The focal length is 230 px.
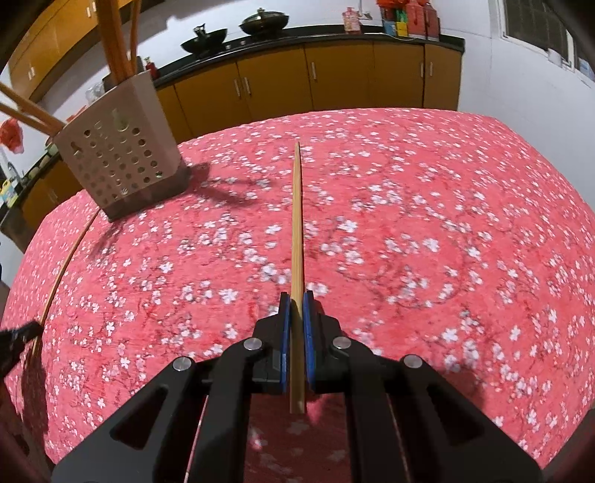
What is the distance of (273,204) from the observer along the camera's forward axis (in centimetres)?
19.3

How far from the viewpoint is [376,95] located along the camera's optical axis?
1.192 meters

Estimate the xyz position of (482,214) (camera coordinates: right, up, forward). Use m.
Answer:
(0.164, 0.024, 0.153)

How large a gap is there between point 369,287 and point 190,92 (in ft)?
4.600

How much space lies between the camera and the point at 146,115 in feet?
0.526

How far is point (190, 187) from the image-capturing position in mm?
236

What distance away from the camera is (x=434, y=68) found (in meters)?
1.007

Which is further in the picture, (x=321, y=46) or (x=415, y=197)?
(x=321, y=46)

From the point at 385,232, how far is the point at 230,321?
0.121 meters

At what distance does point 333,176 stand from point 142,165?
7.93 inches

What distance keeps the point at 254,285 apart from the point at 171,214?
13.3 centimetres

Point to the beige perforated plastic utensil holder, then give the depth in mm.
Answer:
(119, 164), 183 mm

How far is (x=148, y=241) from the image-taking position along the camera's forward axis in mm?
189

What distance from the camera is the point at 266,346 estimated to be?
0.262ft

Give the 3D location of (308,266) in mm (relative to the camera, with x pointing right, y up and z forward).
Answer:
(7, -16, 148)

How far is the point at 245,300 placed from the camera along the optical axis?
138 millimetres

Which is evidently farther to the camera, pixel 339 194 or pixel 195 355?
pixel 339 194
